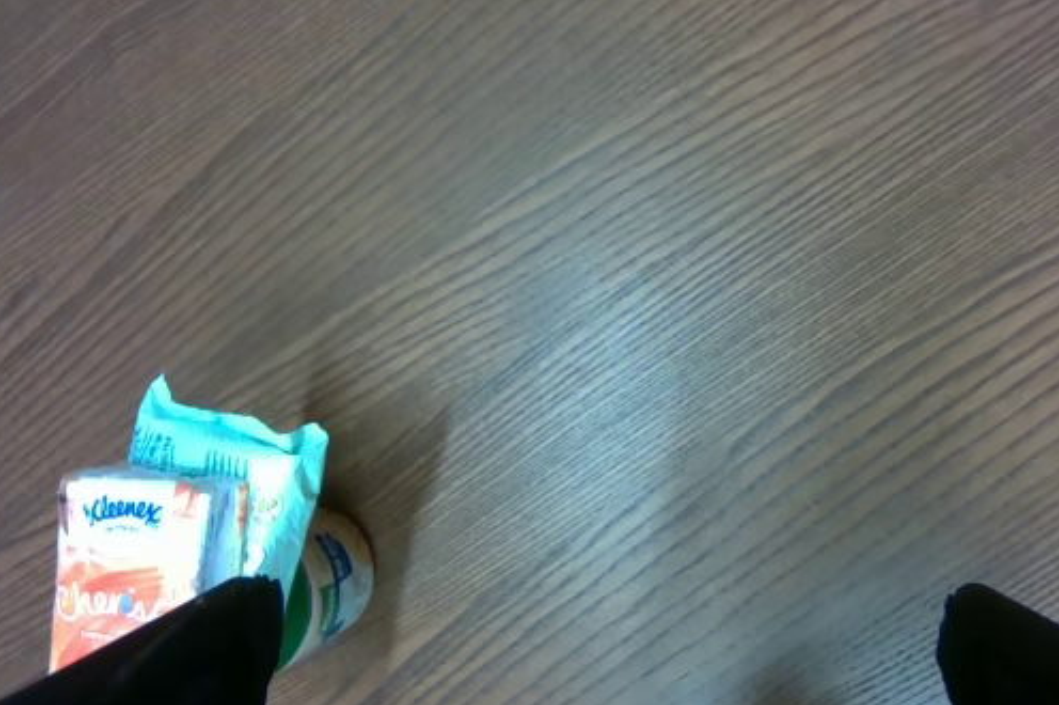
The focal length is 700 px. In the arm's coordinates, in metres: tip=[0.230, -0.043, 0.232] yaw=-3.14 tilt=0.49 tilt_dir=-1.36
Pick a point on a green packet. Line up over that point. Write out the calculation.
Green packet: at (195, 441)
Spot straight below the gripper: (670, 460)
Error right in the picture ≈ -0.170 m
Error up in the picture ≈ 0.012 m
Picture right, in the arm's axes = (cos(yaw), sin(yaw)) = (cos(-3.14), sin(-3.14)) = (-1.000, -0.002)
Picture up, in the arm's axes = (-sin(yaw), cos(yaw)) = (0.002, -1.000)
Move = error right * picture right + error up * picture up = -0.170 * (-1.000, -0.002) + 0.012 * (0.002, -1.000) = (0.170, -0.012) m
Goal = tip + move = (0.230, -0.043) + (0.170, -0.012) = (0.400, -0.055) m
Distance to move = sqrt(0.170^2 + (-0.012)^2) = 0.170 m
Lined up already (within 0.02 m)? 0.170 >= 0.02, so no
